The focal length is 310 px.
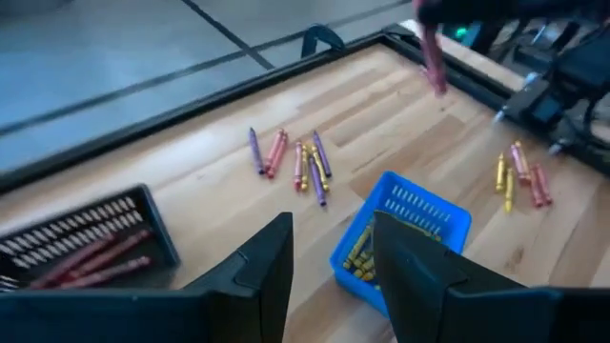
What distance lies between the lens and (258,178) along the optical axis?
42.5cm

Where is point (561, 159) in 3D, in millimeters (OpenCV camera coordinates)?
(443, -25, 530)

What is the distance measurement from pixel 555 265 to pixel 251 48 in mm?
2255

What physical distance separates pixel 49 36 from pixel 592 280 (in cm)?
287.6

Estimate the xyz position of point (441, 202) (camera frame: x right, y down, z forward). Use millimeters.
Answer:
(160, 34, 366)

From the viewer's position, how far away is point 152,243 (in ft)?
1.13

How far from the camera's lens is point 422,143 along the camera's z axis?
513 mm

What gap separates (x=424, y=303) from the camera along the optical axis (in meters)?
0.07

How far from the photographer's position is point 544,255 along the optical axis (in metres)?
0.40

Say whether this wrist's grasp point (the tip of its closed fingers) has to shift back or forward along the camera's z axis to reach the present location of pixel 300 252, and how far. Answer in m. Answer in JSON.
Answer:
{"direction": "forward", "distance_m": 0.255}

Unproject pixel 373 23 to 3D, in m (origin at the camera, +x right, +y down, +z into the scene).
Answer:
(0.593, -1.350, 2.750)

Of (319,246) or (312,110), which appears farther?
(312,110)

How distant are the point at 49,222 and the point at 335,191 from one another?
320 millimetres

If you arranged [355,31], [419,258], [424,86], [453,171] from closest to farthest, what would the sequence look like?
[419,258] → [453,171] → [424,86] → [355,31]

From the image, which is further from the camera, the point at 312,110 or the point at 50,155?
the point at 312,110

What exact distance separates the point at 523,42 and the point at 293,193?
259.7cm

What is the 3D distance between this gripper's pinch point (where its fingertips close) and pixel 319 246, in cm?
27.1

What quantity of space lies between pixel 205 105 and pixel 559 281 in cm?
54.5

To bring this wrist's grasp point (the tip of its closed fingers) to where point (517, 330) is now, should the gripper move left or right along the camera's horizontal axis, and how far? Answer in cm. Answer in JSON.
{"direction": "right", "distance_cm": 2.0}

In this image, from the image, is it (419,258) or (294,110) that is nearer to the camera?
(419,258)

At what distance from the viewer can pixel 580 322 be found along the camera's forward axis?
1.43 inches

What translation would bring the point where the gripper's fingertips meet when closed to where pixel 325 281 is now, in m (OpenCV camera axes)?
(0.011, 0.101, 0.236)

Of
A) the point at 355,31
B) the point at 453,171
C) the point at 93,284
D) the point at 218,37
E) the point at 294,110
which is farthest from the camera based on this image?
the point at 355,31

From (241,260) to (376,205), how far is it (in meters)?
0.35

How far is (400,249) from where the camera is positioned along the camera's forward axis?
80 millimetres

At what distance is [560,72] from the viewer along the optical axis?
489 millimetres

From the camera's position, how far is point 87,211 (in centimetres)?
31.2
